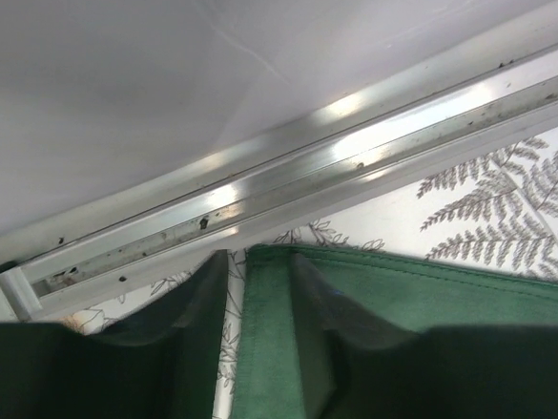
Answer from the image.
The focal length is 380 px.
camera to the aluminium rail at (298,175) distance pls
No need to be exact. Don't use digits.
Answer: sixteen centimetres
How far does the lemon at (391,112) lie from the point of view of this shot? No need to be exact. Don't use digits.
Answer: not in the image
